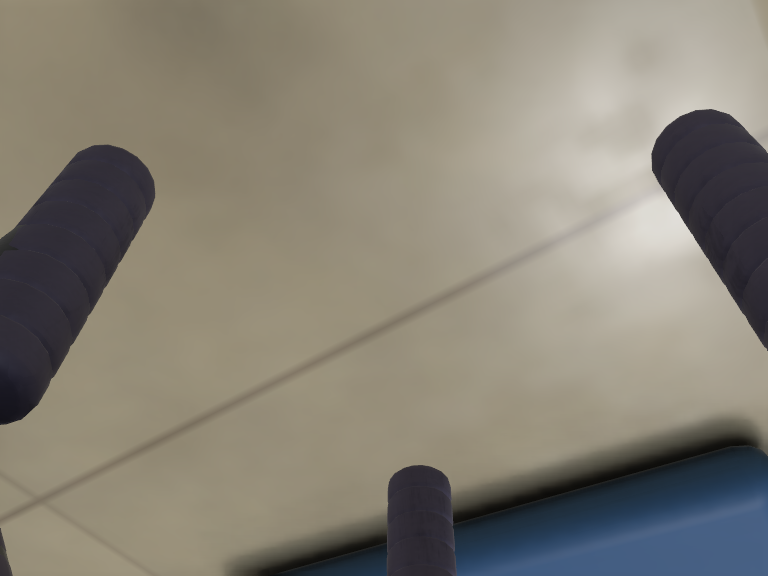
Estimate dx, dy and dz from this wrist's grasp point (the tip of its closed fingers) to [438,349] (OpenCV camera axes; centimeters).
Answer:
(1.7, 2.1, 15.9)

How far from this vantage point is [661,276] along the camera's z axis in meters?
0.265

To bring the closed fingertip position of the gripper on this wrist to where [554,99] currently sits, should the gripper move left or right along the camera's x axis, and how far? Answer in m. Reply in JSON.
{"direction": "right", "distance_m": 0.048}

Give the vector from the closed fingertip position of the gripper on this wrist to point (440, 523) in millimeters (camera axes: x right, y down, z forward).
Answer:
(7, 45, 19)

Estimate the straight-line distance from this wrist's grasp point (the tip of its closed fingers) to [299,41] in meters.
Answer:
0.118

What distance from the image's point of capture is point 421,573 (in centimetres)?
14.0

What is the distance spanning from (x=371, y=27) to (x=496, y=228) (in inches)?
3.18

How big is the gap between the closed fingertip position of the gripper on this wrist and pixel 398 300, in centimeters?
14.4

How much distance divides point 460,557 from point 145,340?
0.170 m

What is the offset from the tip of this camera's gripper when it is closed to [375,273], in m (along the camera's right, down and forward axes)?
(-0.007, -0.008, 0.137)

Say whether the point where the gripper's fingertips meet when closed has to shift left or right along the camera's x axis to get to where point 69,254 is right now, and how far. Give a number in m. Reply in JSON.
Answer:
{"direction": "left", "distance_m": 0.044}

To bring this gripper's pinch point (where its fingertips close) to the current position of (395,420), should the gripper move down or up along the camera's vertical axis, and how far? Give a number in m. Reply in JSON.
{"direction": "down", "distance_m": 0.054}

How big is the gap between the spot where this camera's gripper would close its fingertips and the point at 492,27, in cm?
11.7

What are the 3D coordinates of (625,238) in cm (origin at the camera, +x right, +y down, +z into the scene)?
(8.4, -1.7, 25.5)

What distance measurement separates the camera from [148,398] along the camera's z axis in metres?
0.308

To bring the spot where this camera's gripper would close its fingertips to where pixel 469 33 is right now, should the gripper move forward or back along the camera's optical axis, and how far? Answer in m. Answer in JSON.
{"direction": "forward", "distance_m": 0.083}

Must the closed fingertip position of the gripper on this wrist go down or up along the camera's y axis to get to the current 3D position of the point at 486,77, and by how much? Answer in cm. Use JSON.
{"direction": "up", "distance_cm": 6.6}

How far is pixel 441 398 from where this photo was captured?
30.5 cm

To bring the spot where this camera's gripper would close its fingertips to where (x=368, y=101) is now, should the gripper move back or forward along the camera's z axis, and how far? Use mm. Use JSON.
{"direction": "forward", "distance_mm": 97}

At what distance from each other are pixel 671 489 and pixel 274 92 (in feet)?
0.744
